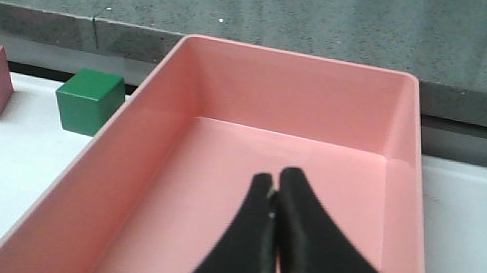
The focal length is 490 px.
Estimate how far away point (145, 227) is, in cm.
41.5
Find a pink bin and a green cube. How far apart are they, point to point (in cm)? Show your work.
Pink bin: at (122, 227), depth ≈ 41.3 cm
Green cube: at (93, 94), depth ≈ 49.8 cm
Gap in the image plane ≈ 12.1 cm
Depth gap = 49.8 - 41.3 = 8.5 cm
Total distance = √(gap in the image plane² + depth gap²) = √(12.1² + 8.5²) = 14.8 cm
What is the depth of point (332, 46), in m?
0.535
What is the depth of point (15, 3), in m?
0.549
